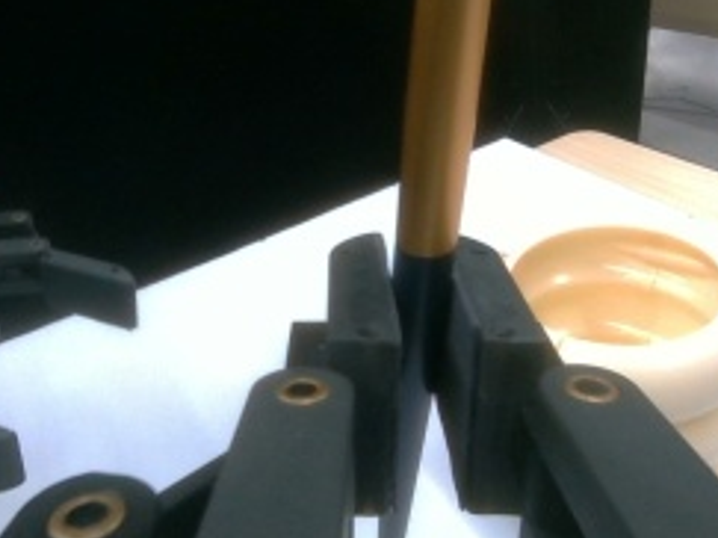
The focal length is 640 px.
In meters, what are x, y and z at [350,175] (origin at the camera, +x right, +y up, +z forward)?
(-0.018, 0.185, 1.265)

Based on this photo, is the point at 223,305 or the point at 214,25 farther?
the point at 214,25

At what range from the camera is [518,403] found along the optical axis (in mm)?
76

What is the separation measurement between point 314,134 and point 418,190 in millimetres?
1135

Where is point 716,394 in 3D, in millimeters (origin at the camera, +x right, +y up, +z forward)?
(121, -42, 221)

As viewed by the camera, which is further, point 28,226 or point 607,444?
point 28,226

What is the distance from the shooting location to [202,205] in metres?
1.126

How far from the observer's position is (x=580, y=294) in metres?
0.299

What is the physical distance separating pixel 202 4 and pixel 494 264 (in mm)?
1024

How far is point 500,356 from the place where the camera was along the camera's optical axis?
7.5 centimetres

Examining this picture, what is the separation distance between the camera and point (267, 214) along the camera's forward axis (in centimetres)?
120.1

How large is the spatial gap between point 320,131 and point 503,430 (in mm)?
1150

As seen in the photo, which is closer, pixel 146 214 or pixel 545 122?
pixel 146 214

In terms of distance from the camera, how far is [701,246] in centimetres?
26.0

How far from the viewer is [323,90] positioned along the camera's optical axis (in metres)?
1.164

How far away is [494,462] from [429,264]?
0.087 ft

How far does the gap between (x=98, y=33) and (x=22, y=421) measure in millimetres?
727

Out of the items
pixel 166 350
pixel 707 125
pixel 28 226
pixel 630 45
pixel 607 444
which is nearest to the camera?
pixel 607 444

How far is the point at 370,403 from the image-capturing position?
0.077m

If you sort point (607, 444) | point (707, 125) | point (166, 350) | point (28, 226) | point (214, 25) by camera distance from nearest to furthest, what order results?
point (607, 444) < point (28, 226) < point (166, 350) < point (214, 25) < point (707, 125)

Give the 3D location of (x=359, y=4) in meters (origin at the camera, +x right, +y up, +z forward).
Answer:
(-0.001, 0.473, 1.127)

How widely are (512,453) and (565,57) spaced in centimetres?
148.8

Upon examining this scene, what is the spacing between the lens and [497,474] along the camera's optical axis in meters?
0.080
